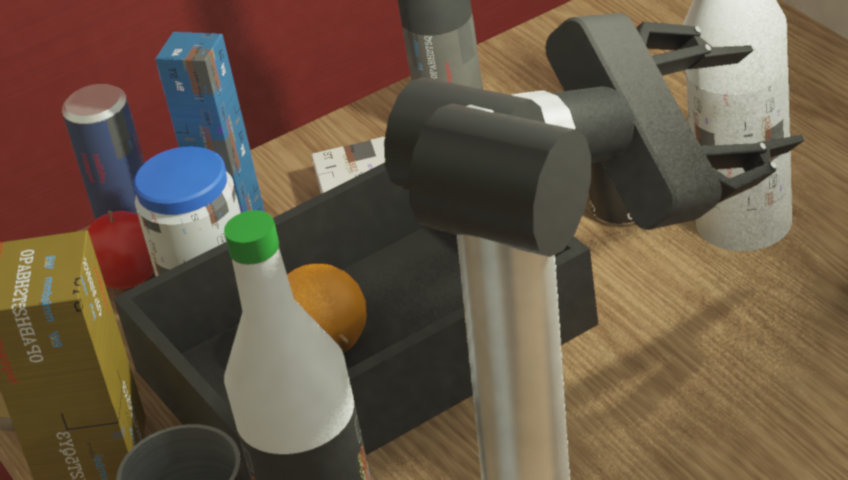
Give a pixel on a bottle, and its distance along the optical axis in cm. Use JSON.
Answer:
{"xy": [286, 371], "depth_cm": 120.4}

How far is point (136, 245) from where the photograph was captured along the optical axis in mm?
1592

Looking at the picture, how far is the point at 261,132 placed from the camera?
206.1 cm

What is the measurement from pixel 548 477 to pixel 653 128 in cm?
25.5

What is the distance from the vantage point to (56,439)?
4.620ft

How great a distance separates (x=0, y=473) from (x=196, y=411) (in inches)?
28.77

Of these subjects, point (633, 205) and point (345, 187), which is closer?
point (633, 205)

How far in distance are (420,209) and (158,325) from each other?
0.529 metres

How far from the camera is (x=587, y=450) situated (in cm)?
140.9

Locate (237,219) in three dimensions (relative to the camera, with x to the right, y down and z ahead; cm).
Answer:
(-11.0, -1.2, 117.5)

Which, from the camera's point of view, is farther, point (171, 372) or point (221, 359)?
point (221, 359)

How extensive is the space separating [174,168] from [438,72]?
0.256m

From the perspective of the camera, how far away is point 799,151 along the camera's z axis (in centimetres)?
164.5

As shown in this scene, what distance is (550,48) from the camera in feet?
4.253

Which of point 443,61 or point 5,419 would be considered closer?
point 5,419

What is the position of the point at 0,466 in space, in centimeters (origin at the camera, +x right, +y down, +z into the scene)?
(-44.6, 23.8, 209.0)

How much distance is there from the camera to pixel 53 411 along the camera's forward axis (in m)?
1.391

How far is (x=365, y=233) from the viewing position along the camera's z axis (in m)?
1.597
